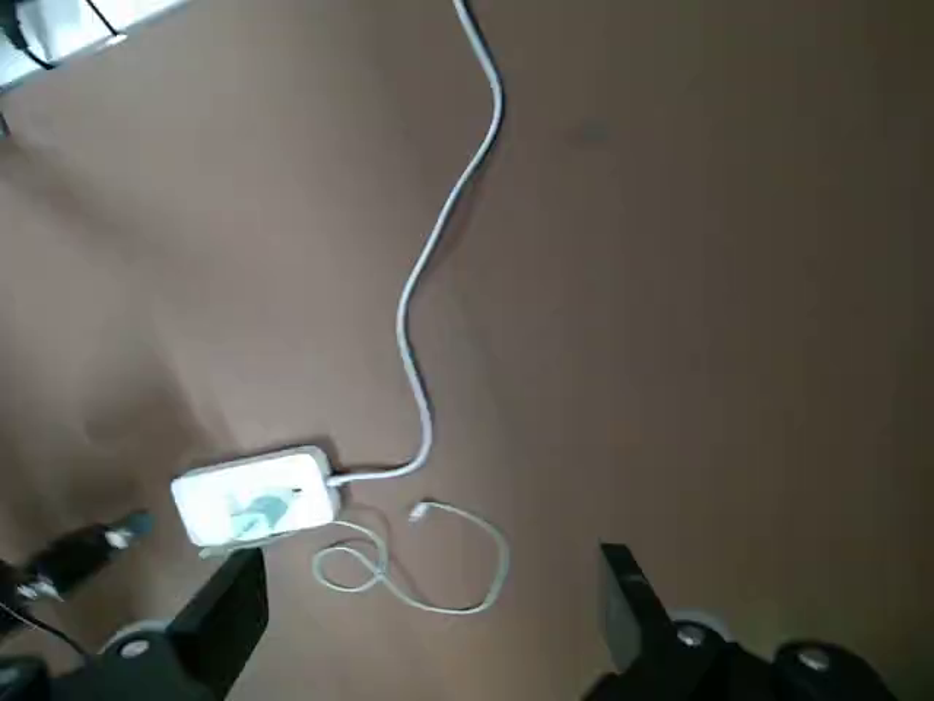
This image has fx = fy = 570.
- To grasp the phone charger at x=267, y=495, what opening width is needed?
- 3.8 in
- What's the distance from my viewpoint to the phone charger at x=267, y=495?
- 25.1 in
